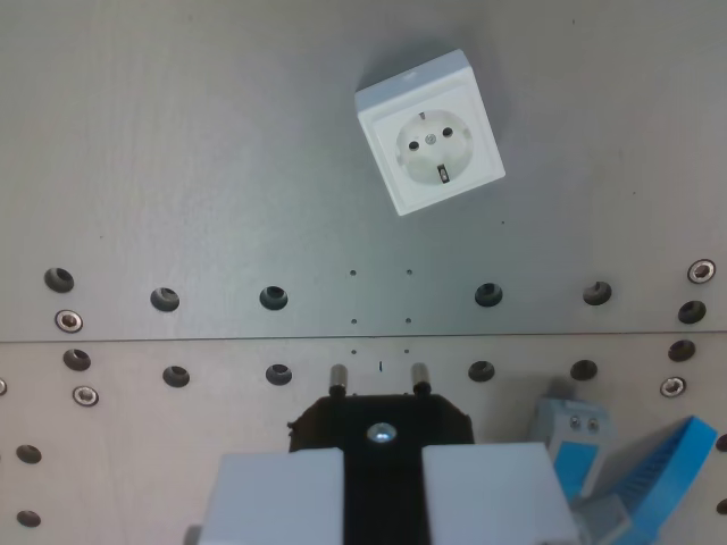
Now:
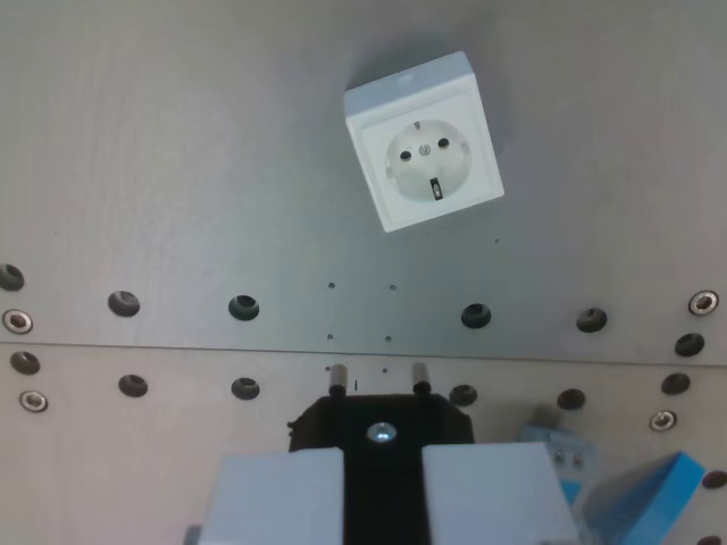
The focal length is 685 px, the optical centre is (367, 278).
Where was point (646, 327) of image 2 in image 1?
[650, 297]
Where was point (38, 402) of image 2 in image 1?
[89, 396]
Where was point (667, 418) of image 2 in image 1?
[677, 384]
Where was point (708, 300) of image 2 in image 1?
[706, 268]
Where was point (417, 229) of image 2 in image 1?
[429, 216]
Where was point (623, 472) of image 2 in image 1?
[638, 440]
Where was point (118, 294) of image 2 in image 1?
[159, 291]
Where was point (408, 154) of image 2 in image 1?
[416, 144]
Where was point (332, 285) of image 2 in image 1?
[353, 272]
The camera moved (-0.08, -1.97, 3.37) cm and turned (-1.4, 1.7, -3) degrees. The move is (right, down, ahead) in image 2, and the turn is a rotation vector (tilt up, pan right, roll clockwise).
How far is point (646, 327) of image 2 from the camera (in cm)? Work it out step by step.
Same point in image 1: (650, 297)
Lens distortion: small
With the camera's turn undone = (650, 297) rotated by (1.4, -1.7, 3) degrees = (625, 294)
Disparity in y = 294 - 327 = -33 px
Pixels from centre = 294 - 278 = 16 px
Depth = (focal length × move down - pixels from centre × move ahead) / disparity = (685 × (-1.97) - 16 × 3.37) / (-33) = (-1349.45 - 53.92) / (-33) = -1403.37 / (-33) = 42.5 cm
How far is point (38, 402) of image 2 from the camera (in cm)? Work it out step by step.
Same point in image 1: (89, 396)
Lens distortion: small
With the camera's turn undone = (89, 396) rotated by (1.4, -1.7, 3) degrees = (61, 365)
Disparity in y = 365 - 402 = -37 px
Pixels from centre = 365 - 278 = 87 px
Depth = (focal length × move down - pixels from centre × move ahead) / disparity = (685 × (-1.97) - 87 × 3.37) / (-37) = (-1349.45 - 293.19) / (-37) = -1642.64 / (-37) = 44.4 cm
